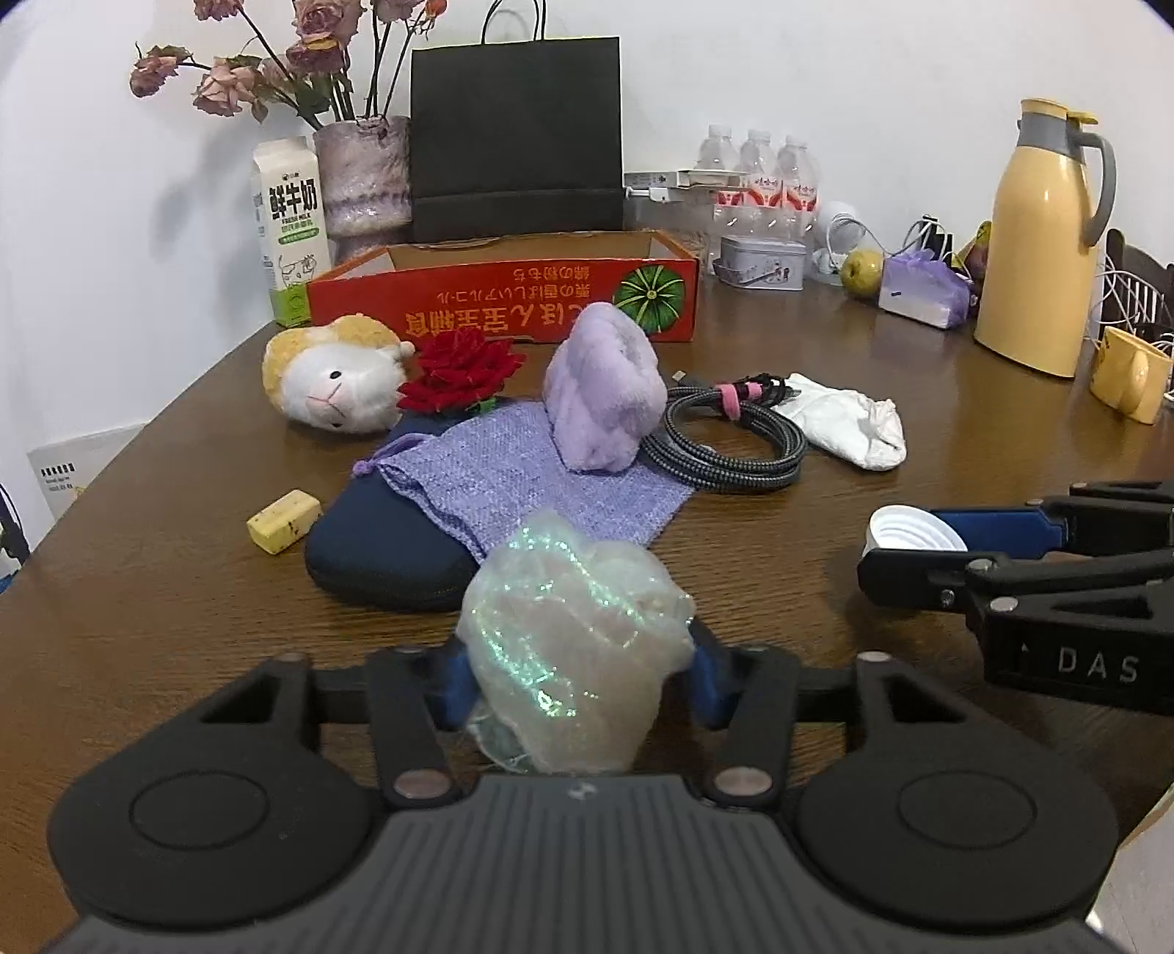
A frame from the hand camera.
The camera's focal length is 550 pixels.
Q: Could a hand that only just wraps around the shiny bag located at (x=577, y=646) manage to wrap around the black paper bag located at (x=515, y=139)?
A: no
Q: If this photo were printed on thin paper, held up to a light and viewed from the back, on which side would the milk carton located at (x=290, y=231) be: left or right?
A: right
